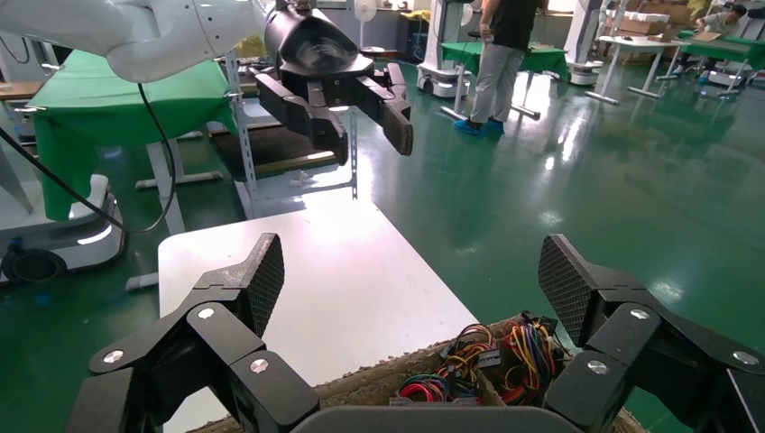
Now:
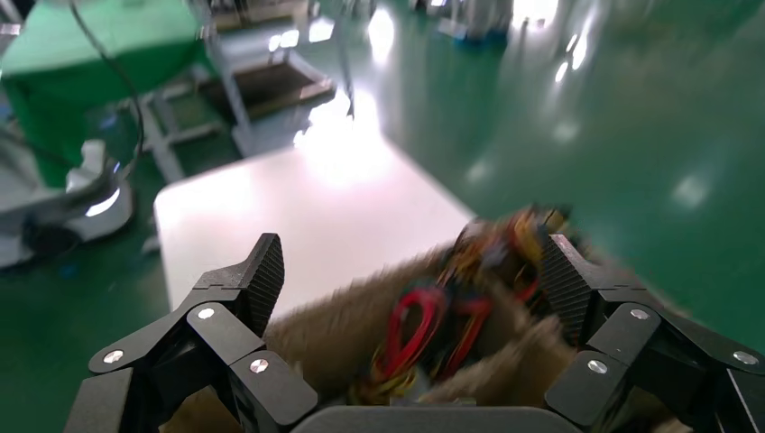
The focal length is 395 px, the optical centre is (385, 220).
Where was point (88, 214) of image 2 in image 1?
[78, 243]
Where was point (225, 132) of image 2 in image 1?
[228, 182]
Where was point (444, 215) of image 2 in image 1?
[437, 298]
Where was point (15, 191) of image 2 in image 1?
[13, 215]
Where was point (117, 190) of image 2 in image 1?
[111, 224]
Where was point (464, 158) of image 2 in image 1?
[454, 235]
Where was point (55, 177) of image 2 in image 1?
[60, 207]
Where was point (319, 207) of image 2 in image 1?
[319, 275]
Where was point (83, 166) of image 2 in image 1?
[88, 198]
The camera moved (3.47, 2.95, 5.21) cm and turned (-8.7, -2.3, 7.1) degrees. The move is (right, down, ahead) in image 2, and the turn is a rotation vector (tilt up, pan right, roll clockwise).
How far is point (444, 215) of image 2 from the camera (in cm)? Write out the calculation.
Match in image 1: (437, 298)
Lens distortion: small
Without the rotation = (437, 298) rotated by (8.7, 2.3, -7.1) degrees = (458, 230)
Parallax in y = 230 − 215 = 15 px
Pixels from centre = 230 − 220 = 10 px
Depth = (focal length × move down − pixels from centre × move ahead) ÷ parallax = (395 × 2.95 − 10 × 5.21) ÷ 15 = (1165.25 − 52.1) ÷ 15 = 1113.15 ÷ 15 = 74.2 cm
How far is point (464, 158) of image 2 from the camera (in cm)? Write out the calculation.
Match in image 1: (454, 235)
Lens distortion: small
Without the rotation = (454, 235) rotated by (8.7, 2.3, -7.1) degrees = (469, 165)
Parallax in y = 165 − 158 = 7 px, too small to triangulate
Depth by eye ≈ 200.2 cm
